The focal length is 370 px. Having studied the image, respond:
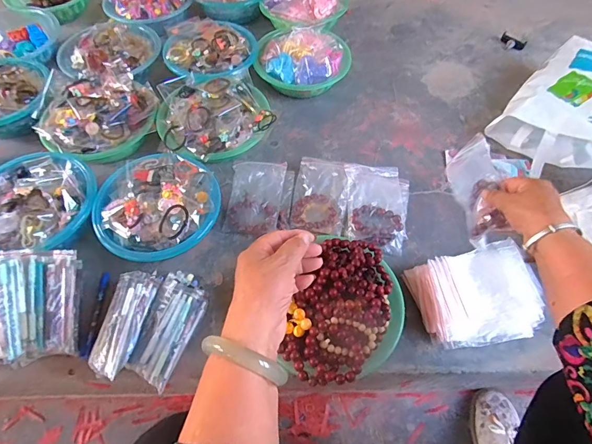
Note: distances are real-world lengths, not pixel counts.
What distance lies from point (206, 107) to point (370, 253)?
454mm

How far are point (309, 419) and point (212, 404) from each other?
0.544 meters

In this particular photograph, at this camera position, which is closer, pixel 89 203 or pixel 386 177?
pixel 89 203

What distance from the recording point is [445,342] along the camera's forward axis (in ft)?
1.974

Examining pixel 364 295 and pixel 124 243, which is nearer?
pixel 364 295

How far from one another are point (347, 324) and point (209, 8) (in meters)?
0.962

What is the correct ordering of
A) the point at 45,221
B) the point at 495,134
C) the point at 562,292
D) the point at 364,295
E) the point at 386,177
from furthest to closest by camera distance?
the point at 495,134 → the point at 386,177 → the point at 45,221 → the point at 364,295 → the point at 562,292

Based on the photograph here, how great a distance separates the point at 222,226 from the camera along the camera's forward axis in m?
0.759

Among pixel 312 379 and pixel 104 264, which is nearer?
pixel 312 379

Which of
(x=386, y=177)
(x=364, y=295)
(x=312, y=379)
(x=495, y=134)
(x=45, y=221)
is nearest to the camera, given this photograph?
(x=312, y=379)

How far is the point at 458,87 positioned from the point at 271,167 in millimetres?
577

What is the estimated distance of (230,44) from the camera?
2.921 ft

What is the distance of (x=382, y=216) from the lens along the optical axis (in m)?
0.728

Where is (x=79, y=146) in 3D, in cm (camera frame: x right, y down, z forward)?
(-43.4, -15.3, 75.9)

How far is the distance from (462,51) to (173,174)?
89.3 cm

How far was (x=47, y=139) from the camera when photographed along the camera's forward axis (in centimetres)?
76.1

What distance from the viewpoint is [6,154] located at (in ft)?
2.828

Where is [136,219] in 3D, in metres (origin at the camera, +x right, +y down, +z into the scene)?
(-0.282, -0.005, 0.666)

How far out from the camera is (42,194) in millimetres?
686

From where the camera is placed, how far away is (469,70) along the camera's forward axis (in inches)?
40.02

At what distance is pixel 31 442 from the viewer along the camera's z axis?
28.79 inches

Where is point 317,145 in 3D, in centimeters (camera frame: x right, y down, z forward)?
(4.9, -17.7, 85.6)

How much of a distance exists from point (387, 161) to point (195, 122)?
426 mm
